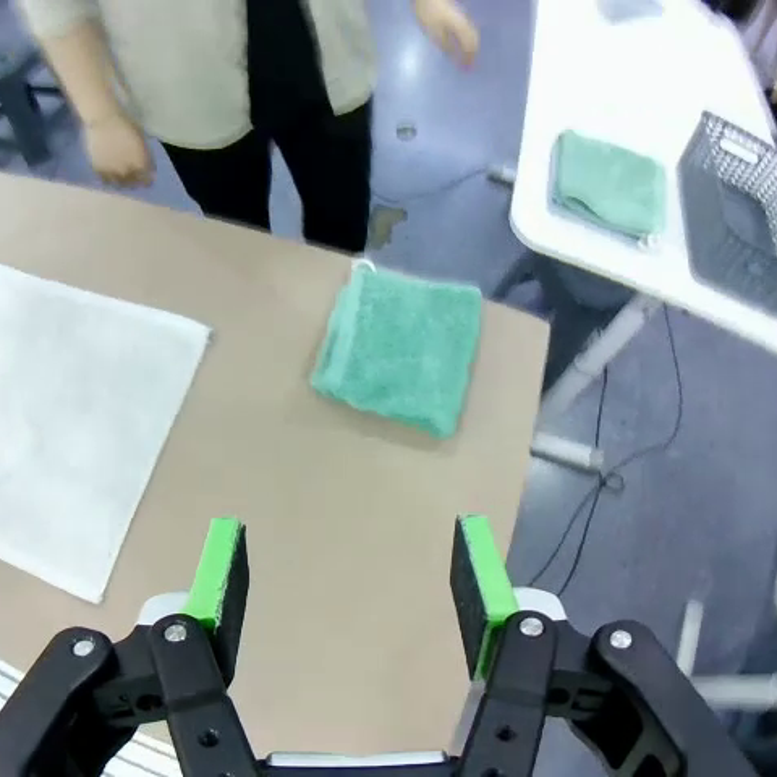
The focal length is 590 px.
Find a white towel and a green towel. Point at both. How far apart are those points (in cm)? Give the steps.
White towel: at (42, 421), depth ≈ 62.2 cm
Green towel: at (399, 347), depth ≈ 65.8 cm
Gap across the image ≈ 41.8 cm
Depth gap = 65.8 − 62.2 = 3.6 cm
Total distance = √(gap across the image² + depth gap²) = √(41.8² + 3.6²) = 42.0 cm
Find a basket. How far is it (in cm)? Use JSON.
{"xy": [755, 212], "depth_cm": 82.7}
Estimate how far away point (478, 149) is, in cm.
205.0
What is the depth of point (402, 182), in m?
1.95
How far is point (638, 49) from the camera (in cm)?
101.3
